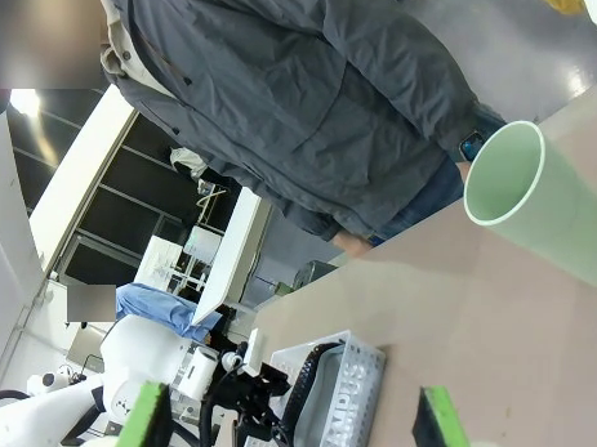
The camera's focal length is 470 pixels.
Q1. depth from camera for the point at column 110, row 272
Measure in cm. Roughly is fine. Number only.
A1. 525

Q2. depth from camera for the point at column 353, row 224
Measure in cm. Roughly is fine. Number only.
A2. 89

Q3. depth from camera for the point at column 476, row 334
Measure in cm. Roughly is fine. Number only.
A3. 55

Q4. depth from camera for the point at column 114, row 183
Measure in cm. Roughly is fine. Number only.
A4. 516

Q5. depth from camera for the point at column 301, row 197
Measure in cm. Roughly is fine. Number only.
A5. 86

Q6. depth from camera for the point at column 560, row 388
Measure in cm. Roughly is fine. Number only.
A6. 38

